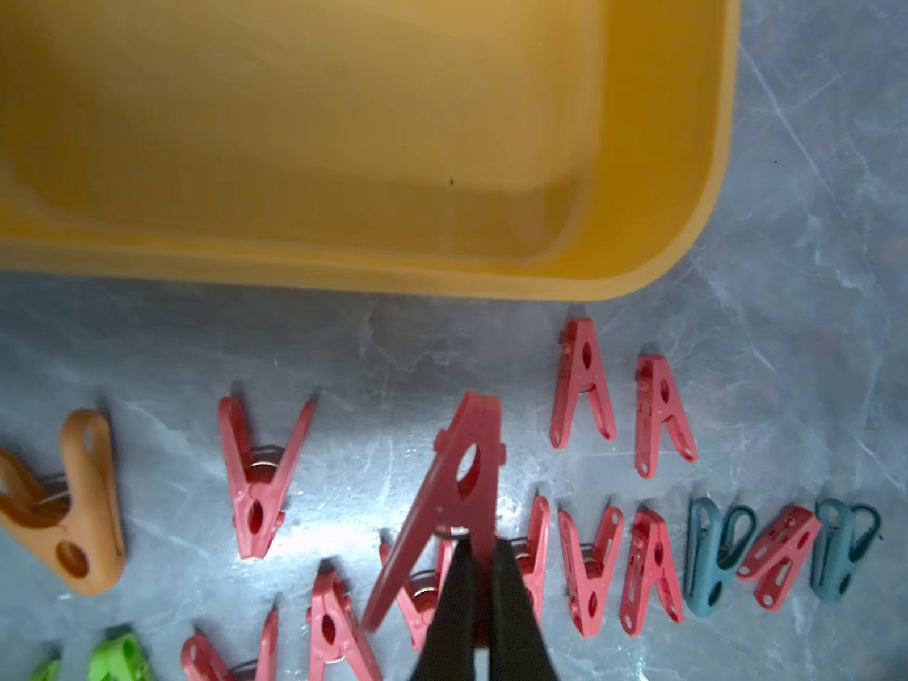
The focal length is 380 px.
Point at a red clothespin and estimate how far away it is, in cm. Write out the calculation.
Pixel: (780, 551)
Edges: (755, 595), (803, 508)
Apparent size = sqrt((803 - 755)^2 + (595 - 508)^2) = 99 px
Physical size: about 5.5 cm
Depth = focal length * physical size / apparent size = 380 * 5.5 / 99 = 21.1 cm
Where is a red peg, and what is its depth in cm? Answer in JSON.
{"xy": [659, 395], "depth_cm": 18.5}
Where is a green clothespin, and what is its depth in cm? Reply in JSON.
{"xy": [118, 656], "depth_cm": 13.5}
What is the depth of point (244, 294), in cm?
14.4
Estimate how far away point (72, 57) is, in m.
0.126
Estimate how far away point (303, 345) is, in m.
0.151
